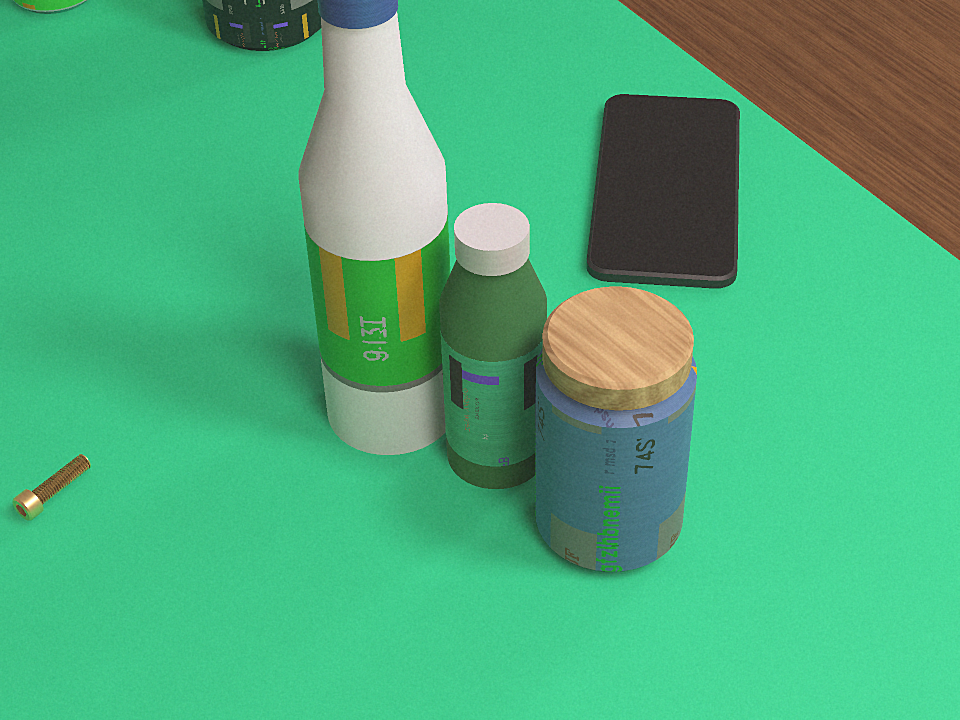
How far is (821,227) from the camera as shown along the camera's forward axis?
0.85m

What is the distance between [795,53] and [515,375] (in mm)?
1554

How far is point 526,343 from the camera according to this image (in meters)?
0.67

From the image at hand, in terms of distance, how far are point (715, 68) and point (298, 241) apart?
4.433ft

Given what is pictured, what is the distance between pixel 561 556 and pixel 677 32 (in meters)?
1.58

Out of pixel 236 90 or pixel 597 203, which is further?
pixel 236 90

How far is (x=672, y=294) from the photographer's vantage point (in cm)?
81.6

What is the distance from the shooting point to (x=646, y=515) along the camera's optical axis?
2.172 ft

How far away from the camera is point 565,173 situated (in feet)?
2.92

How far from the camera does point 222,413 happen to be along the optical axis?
76.3 cm

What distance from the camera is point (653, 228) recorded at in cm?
84.1

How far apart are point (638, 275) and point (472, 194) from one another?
0.11m

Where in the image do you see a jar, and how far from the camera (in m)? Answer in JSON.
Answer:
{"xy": [613, 427], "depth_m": 0.623}

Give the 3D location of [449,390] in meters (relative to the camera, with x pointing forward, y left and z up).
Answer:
(0.698, 0.013, -0.013)

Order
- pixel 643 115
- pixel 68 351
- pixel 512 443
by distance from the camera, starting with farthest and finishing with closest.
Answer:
pixel 643 115, pixel 68 351, pixel 512 443

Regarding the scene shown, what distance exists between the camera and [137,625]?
675mm

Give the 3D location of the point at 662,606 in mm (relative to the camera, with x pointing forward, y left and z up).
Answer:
(677, -75, -102)

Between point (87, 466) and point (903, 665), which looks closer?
point (903, 665)
